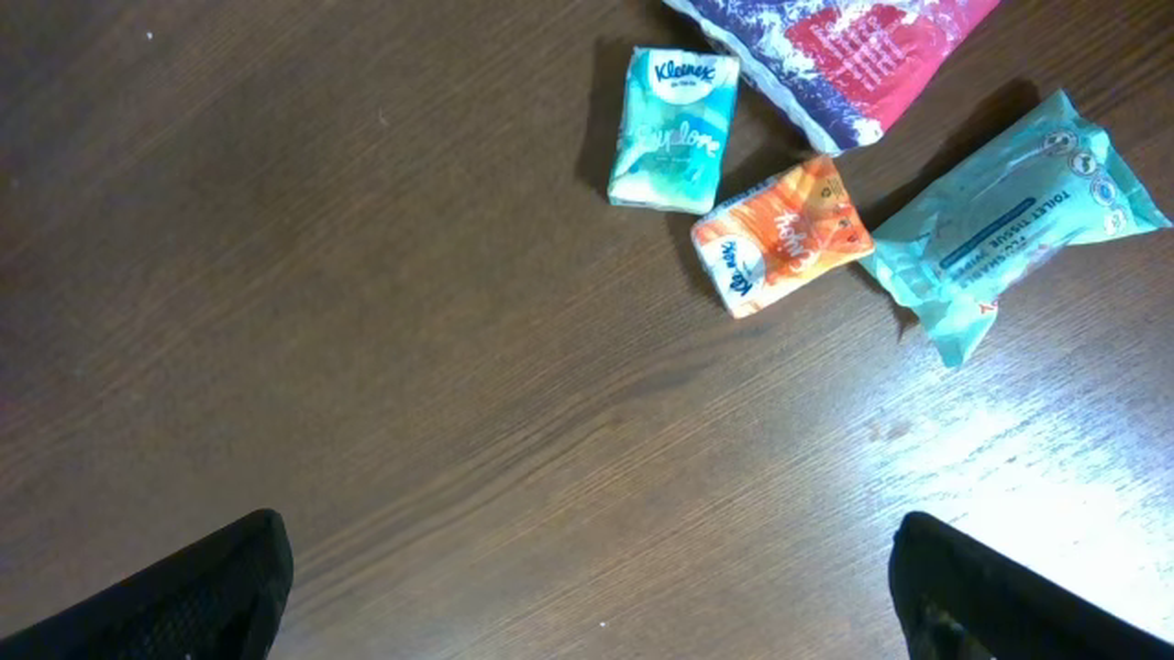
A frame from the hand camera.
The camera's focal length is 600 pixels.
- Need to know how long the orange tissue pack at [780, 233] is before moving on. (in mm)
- It's 74 mm long.
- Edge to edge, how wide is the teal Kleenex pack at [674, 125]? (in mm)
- 52 mm wide.
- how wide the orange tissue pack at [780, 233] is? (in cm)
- I'd put it at 5.2 cm.
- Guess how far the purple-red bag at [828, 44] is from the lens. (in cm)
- It's 25.2 cm away.
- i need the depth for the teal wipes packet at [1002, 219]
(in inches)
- 10.8 in, roughly.
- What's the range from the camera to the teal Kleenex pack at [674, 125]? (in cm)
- 28.6 cm, roughly.
